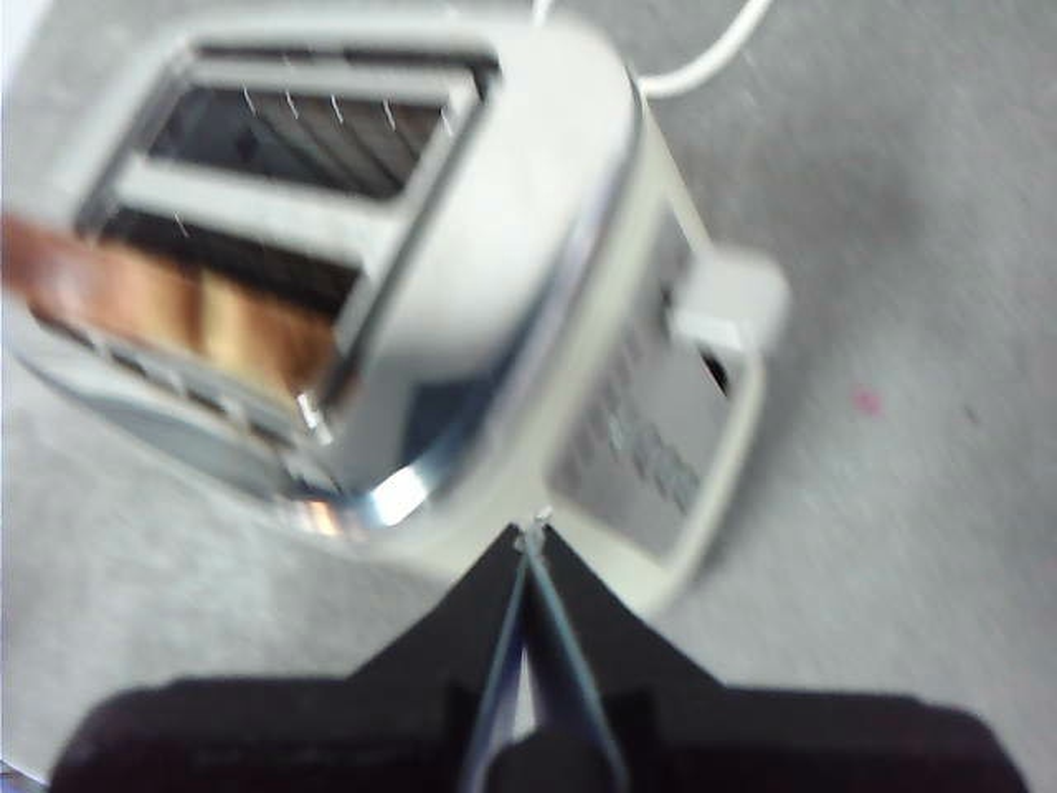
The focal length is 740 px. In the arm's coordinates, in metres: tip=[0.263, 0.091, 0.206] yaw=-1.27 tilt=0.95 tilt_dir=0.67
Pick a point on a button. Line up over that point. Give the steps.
Button: at (730, 301)
Going straight down, the gripper lands at: (760, 680)
Gap right in the image ≈ 0.030 m (measured parallel to the ground, though from here the point appears left of the landing spot)
Gap up in the image ≈ 0.077 m
Image right, in the arm's axes = (cos(yaw), sin(yaw)) = (cos(-1.27), sin(-1.27)) = (0.296, -0.955)
Image up, in the arm's axes = (-sin(yaw), cos(yaw)) = (0.955, 0.296)
Move = gap right · image right + gap up · image up = 0.030 · (0.296, -0.955) + 0.077 · (0.955, 0.296) = (0.082, -0.006) m
New position = tip + move = (0.263, 0.091) + (0.082, -0.006) = (0.345, 0.085) m
Distance to move = √(0.082² + (-0.006)²) = 0.082 m
Already lined up (within 0.02 m)? 0.082 ≥ 0.02, so no
